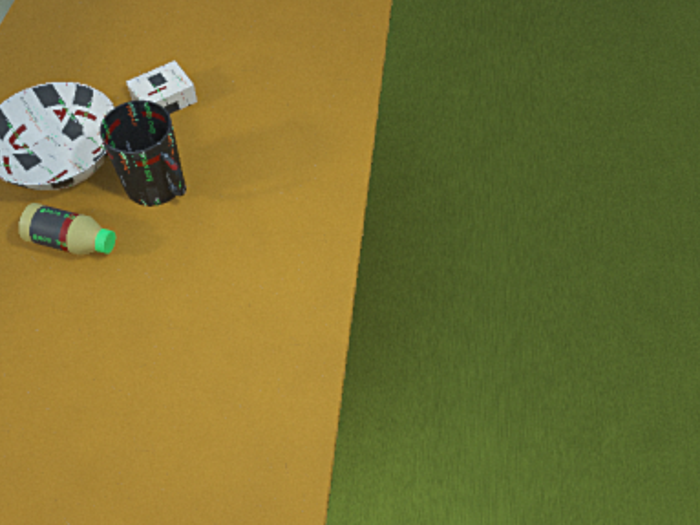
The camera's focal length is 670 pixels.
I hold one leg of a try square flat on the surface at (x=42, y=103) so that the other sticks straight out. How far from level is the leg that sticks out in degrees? 31°
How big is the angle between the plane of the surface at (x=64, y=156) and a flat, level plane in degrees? 0°
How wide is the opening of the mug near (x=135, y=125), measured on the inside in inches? 3.4 in
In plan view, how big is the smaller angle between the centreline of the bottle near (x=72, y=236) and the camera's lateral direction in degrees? 15°
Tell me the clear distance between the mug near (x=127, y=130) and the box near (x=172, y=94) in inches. 2.7 in
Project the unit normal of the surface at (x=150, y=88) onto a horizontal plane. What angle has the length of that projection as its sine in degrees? 0°
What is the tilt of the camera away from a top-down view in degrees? 31°
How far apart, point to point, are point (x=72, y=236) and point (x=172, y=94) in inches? 10.9 in
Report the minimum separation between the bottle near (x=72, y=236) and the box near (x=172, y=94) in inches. 7.8 in
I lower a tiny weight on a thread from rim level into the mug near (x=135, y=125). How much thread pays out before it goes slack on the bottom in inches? 4.5 in
